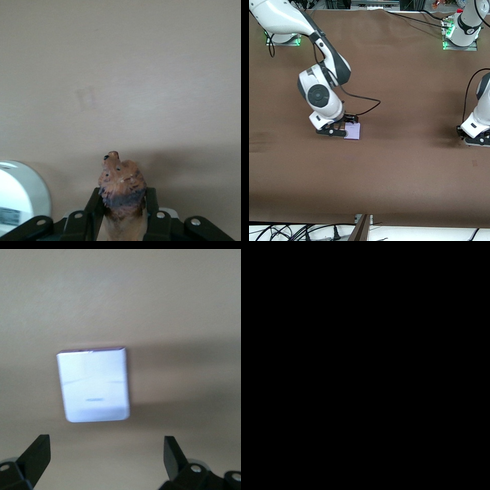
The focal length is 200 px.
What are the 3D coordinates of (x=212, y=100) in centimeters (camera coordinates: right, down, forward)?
(10.6, -2.3, 22.4)

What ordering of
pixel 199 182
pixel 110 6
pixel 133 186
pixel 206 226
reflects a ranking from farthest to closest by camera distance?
1. pixel 110 6
2. pixel 199 182
3. pixel 133 186
4. pixel 206 226

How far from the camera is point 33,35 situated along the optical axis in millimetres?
266

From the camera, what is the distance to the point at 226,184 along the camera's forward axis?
219 millimetres

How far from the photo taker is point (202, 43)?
22.7 cm

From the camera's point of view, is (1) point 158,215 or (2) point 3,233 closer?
(1) point 158,215

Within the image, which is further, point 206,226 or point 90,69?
point 90,69

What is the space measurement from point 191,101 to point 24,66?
8.41 inches

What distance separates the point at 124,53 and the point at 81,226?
195mm

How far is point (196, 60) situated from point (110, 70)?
0.336 feet

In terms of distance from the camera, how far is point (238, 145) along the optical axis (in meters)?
0.217

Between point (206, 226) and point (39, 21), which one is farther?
point (39, 21)

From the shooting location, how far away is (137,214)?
139 millimetres

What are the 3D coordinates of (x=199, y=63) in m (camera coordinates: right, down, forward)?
(0.092, -0.067, 0.228)

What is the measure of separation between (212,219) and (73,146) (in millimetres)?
186

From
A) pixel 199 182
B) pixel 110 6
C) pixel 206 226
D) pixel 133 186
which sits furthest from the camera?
pixel 110 6

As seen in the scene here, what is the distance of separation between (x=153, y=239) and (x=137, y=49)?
20.6 cm

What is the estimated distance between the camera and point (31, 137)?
0.264 meters

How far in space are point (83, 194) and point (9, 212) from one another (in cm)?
8.2

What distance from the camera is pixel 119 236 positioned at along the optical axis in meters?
0.144

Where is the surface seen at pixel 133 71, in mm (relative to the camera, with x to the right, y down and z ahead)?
(16, -59, 241)

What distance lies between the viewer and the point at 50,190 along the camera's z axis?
0.848 feet

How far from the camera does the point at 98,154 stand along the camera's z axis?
0.811 feet
